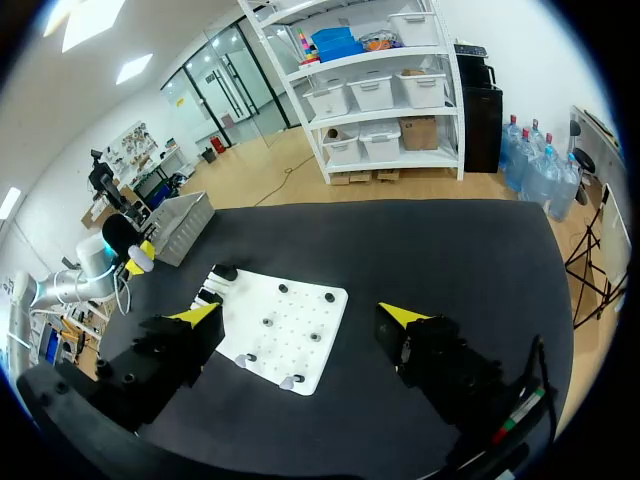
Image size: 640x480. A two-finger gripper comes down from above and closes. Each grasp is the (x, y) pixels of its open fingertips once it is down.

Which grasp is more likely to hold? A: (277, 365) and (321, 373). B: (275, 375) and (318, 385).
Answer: B

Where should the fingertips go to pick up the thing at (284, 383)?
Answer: [[282, 378], [309, 386]]

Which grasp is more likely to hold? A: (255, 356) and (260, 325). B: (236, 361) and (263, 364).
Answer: B

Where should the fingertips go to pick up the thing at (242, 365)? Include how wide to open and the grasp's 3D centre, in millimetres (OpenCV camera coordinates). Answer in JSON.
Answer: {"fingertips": [[246, 375], [253, 347]], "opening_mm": 46, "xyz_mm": [-82, 182, 253]}

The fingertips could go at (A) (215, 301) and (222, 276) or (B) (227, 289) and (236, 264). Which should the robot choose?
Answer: B

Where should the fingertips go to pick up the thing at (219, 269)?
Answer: [[219, 290], [230, 261]]

